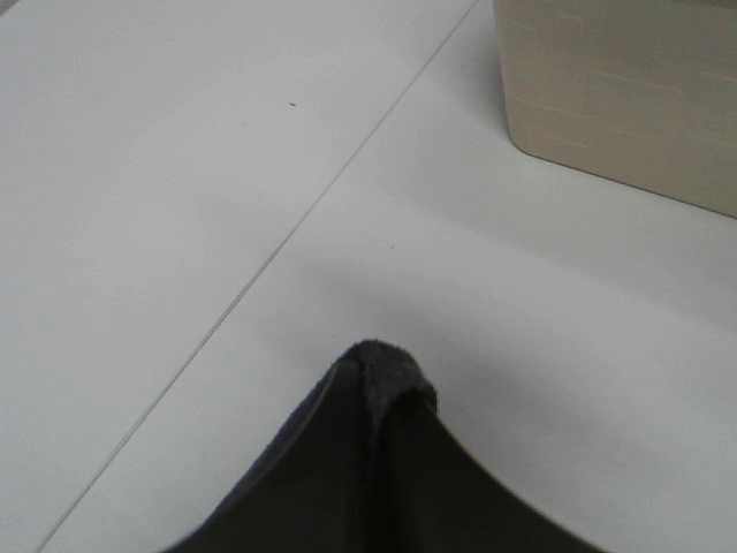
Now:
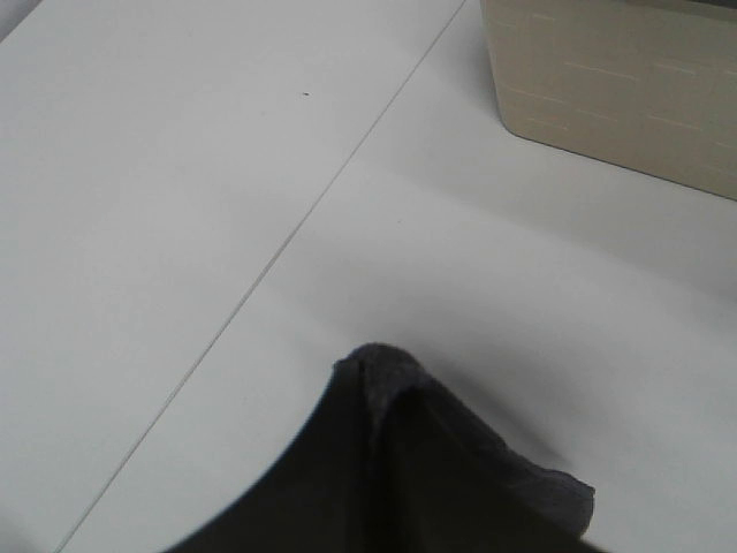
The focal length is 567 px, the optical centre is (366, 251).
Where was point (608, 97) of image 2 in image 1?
[637, 112]
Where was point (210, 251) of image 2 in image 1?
[179, 273]
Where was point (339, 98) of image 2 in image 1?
[330, 107]
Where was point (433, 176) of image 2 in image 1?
[432, 197]
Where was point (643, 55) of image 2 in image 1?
[684, 63]
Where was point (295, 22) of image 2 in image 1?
[285, 25]
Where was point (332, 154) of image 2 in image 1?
[320, 169]
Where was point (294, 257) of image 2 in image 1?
[273, 283]
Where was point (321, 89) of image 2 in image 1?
[311, 97]
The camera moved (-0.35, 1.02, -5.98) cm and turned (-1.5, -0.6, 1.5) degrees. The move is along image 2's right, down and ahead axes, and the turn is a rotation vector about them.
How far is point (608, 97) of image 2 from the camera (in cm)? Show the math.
In image 1: (637, 112)
Lens distortion: small
Corrected for the turn = (637, 112) rotated by (1.5, 0.6, -1.5) degrees = (642, 88)
Shift in x = 642 - 608 = 34 px
Pixels from centre = 642 - 366 = 276 px
Depth = (focal length * move right - pixels from centre * move ahead) / shift = (567 * (-0.35) - 276 * (-5.98)) / 34 = (-198.45 - (-1650.48)) / 34 = 1452.03 / 34 = 42.7 cm
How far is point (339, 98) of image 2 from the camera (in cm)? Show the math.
In image 1: (330, 107)
Lens distortion: small
Corrected for the turn = (330, 107) rotated by (1.5, 0.6, -1.5) degrees = (332, 92)
Shift in x = 332 - 339 = -7 px, too small to triangulate
Estimated depth: about 60.7 cm
